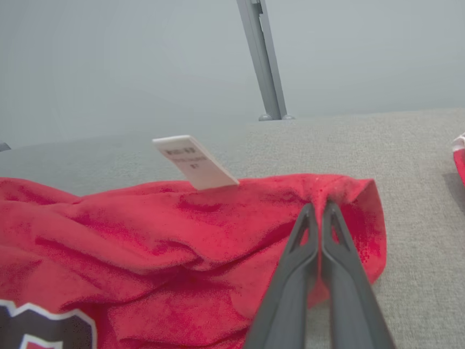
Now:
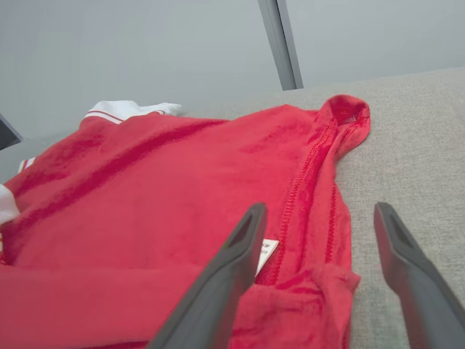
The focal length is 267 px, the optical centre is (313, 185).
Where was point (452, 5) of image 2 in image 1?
[432, 43]
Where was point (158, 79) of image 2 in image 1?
[142, 94]
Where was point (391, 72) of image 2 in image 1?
[372, 103]
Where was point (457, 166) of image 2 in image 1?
[405, 233]
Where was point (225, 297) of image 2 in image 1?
on the gripper
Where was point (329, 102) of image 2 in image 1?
moved
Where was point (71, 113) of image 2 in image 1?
[52, 122]
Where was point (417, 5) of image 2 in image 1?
[398, 42]
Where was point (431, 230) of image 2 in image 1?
hidden
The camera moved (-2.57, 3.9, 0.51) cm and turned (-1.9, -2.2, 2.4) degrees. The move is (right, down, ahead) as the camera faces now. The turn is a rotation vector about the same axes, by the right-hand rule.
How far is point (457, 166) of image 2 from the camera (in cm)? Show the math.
Same point in image 1: (405, 233)
Lens distortion: small
With the camera's turn undone = (405, 233) rotated by (1.9, 2.2, -2.4) degrees = (418, 220)
Shift in y = 220 - 166 = 54 px
Pixels from centre = 220 - 185 = 35 px
Depth = (focal length * move down - pixels from centre * move ahead) / shift = (267 * 3.9 - 35 * 0.51) / 54 = (1041.3 - 17.85) / 54 = 1023.45 / 54 = 19.0 cm
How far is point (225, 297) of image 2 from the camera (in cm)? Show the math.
Same point in image 1: it moves with the camera, so can't triangulate
Estimated depth ~ 6.6 cm
